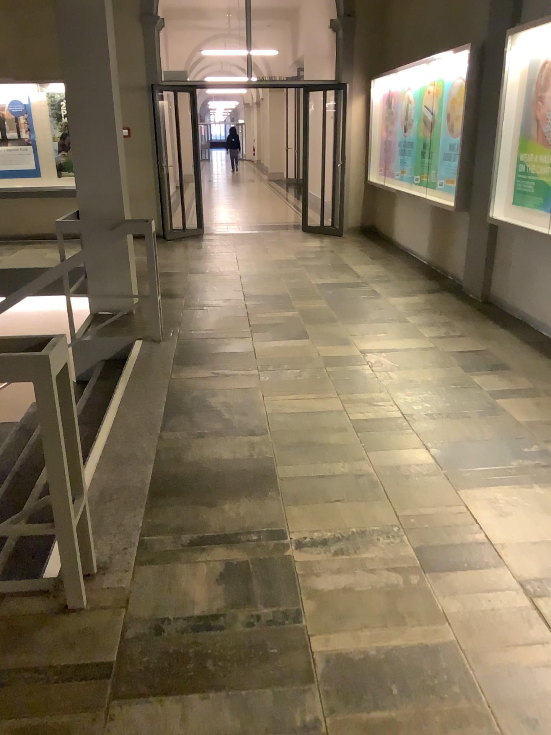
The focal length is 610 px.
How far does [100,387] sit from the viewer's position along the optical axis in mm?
3865

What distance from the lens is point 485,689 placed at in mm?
1710

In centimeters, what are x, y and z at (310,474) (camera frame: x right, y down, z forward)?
(16, 53, 283)

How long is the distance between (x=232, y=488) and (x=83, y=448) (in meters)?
0.87

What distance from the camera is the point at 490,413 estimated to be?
3414mm

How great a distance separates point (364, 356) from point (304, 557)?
2.20 meters

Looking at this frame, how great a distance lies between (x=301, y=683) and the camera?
1.74 metres

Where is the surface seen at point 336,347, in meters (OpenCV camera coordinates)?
(0.45, -0.09, 4.43)

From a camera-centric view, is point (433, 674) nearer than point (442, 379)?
Yes

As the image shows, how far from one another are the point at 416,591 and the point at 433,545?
0.27m

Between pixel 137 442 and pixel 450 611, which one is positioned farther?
pixel 137 442

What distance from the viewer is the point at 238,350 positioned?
4.39 metres

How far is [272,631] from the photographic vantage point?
1.93 m

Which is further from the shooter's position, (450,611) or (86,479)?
(86,479)

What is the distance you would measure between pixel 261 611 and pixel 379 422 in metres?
1.52

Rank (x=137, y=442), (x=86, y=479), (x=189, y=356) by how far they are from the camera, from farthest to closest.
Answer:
(x=189, y=356) → (x=137, y=442) → (x=86, y=479)

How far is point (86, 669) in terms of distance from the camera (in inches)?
70.3

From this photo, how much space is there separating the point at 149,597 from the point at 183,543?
307 millimetres

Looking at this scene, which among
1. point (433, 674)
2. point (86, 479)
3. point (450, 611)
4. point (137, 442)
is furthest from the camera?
point (137, 442)

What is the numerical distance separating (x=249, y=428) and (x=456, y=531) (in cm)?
125

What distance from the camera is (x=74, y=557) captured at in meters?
2.01

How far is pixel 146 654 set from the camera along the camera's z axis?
6.03 ft

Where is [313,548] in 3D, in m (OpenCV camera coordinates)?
(0.15, 0.71, 2.31)
